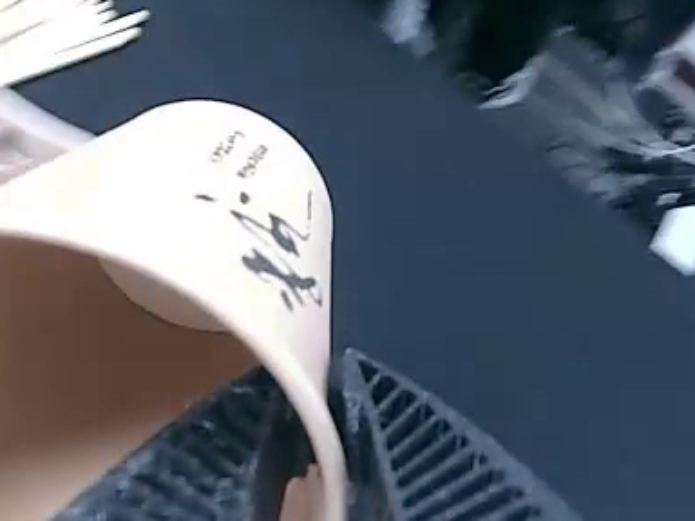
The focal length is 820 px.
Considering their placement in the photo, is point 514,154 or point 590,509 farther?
point 514,154

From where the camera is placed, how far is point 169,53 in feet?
1.540

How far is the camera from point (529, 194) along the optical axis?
0.517 meters

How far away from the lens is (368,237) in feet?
1.510

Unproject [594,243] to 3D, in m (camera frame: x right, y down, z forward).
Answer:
(0.157, -0.011, 0.518)

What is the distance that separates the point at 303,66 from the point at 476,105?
0.119 meters

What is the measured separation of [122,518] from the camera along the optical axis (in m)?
0.094

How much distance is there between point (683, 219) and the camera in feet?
4.131

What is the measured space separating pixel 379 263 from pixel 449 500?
359 millimetres

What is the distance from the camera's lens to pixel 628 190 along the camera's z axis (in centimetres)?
135.9

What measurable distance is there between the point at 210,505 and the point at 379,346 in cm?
33.6

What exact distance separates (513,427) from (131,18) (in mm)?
312

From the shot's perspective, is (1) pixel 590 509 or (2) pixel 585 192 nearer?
(1) pixel 590 509

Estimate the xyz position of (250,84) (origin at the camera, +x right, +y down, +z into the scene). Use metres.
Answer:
(-0.057, -0.103, 0.480)

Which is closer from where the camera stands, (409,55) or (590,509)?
(590,509)

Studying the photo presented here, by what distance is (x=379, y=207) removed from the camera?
473 mm

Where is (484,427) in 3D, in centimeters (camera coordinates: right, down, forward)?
(7.2, 8.8, 43.3)

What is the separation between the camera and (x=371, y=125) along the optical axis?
1.632 feet

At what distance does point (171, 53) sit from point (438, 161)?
17.0cm

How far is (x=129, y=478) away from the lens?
100mm
